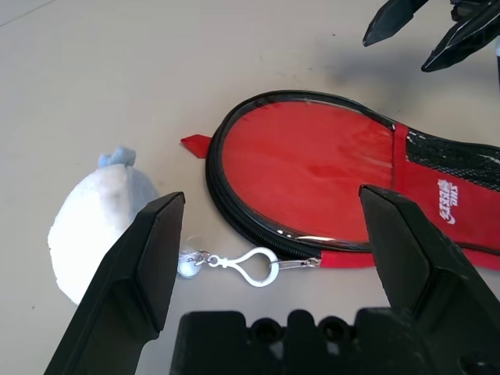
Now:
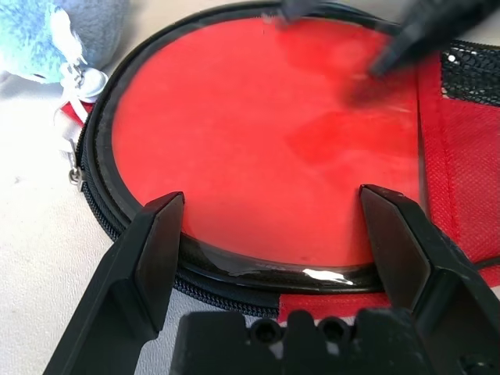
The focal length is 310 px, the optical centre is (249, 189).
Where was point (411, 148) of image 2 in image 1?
hidden
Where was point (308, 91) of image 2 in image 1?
[338, 163]
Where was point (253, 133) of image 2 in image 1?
[309, 184]
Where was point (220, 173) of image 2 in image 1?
[293, 205]
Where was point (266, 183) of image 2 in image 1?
[317, 212]
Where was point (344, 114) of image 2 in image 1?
[358, 178]
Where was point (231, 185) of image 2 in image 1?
[299, 212]
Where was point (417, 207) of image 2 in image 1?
on the gripper
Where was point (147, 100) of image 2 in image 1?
[247, 159]
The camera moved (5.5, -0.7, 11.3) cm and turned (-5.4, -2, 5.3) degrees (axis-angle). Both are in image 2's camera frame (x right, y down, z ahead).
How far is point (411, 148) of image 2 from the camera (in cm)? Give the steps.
In image 1: hidden, so can't triangulate
Estimated depth ≈ 13.8 cm
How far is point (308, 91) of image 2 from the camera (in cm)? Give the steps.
In image 1: (338, 163)
Lens distortion: small
Corrected for the turn = (338, 163) rotated by (5.4, 2, -5.3) degrees = (347, 124)
Shift in x = 347 − 308 = 39 px
Pixels from centre = 347 − 249 = 98 px
Depth = (focal length × move right − pixels from centre × move ahead) / shift = (310 × 5.5 − 98 × 11.3) / 39 = (1705 − 1107.4) / 39 = 597.6 / 39 = 15.3 cm
